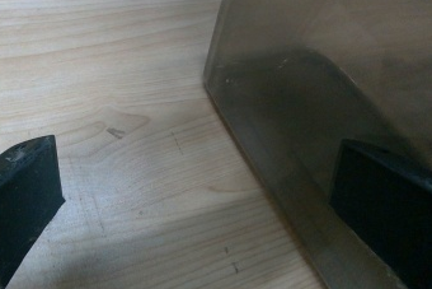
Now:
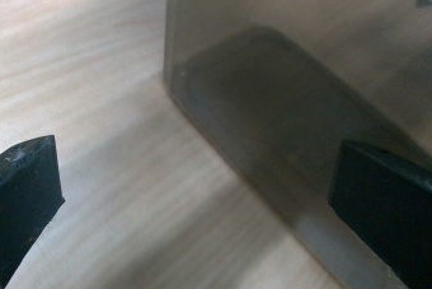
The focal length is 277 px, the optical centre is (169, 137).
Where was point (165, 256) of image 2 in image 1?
out of view
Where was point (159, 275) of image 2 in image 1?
out of view
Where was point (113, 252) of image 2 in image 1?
out of view
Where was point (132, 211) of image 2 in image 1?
out of view
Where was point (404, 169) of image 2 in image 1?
on the gripper
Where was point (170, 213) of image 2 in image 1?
out of view
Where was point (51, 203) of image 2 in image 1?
on the gripper
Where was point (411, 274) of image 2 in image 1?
on the gripper
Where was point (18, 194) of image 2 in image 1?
on the gripper
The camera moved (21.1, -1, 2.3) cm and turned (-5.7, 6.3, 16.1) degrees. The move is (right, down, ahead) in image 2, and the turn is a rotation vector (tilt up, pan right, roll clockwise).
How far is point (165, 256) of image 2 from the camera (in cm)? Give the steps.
Match in image 1: out of view, so can't triangulate
Estimated depth: about 13.6 cm
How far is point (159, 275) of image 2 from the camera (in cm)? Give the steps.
Match in image 1: out of view, so can't triangulate
Estimated depth: about 13.2 cm
